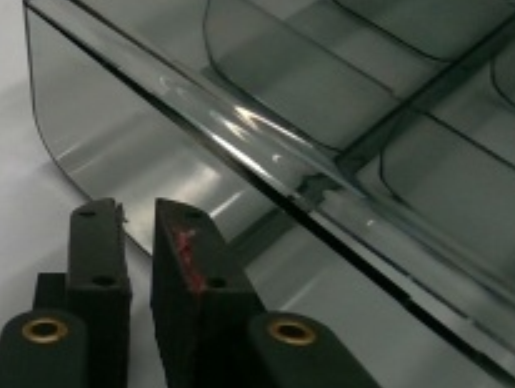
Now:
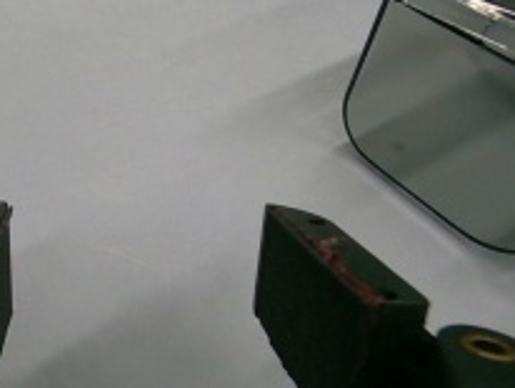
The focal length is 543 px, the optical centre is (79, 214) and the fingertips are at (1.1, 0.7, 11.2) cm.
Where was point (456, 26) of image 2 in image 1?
[87, 45]
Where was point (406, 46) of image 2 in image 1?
[67, 60]
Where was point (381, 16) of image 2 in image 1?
[27, 26]
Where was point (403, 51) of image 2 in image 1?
[65, 65]
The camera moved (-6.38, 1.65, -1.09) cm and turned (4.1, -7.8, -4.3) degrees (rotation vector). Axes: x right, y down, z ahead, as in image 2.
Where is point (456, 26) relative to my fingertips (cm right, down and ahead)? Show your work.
Same point in image 1: (87, 45)
Lens distortion: small
Without the rotation = (87, 45) rotated by (-4.1, 7.8, 4.3) degrees = (172, 89)
Parallax in x = 172 - 456 = -284 px
Pixels from centre = 172 - 79 = 93 px
Depth = (focal length * move right - pixels from centre * move ahead) / parallax = (543 * (-6.38) - 93 * (-1.09)) / (-284) = (-3464.34 - (-101.37)) / (-284) = -3362.97 / (-284) = 11.8 cm
Right of the camera = (x - centre x) * depth / focal length = (456 - 79) * 11.8 / 543 = 8.2 cm
Down from the camera = (y - centre y) * depth / focal length = (26 - 214) * 11.8 / 543 = -4.1 cm
Offset = (right, down, depth) - fingertips = (8.2, -4.1, 11.8) - (1.1, 0.7, 11.2) = (7.1, -4.8, 0.6) cm
Would the fingertips close on that exact spot? no
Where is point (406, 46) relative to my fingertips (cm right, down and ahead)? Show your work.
Same point in image 1: (67, 60)
Lens distortion: small
Without the rotation = (67, 60) rotated by (-4.1, 7.8, 4.3) degrees = (151, 103)
Parallax in x = 151 - 406 = -255 px
Pixels from centre = 151 - 79 = 72 px
Depth = (focal length * move right - pixels from centre * move ahead) / parallax = (543 * (-6.38) - 72 * (-1.09)) / (-255) = (-3464.34 - (-78.48)) / (-255) = -3385.86 / (-255) = 13.3 cm
Right of the camera = (x - centre x) * depth / focal length = (406 - 79) * 13.3 / 543 = 8.0 cm
Down from the camera = (y - centre y) * depth / focal length = (46 - 214) * 13.3 / 543 = -4.1 cm
Offset = (right, down, depth) - fingertips = (8.0, -4.1, 13.3) - (1.1, 0.7, 11.2) = (6.9, -4.8, 2.1) cm
Would the fingertips close on that exact spot? no
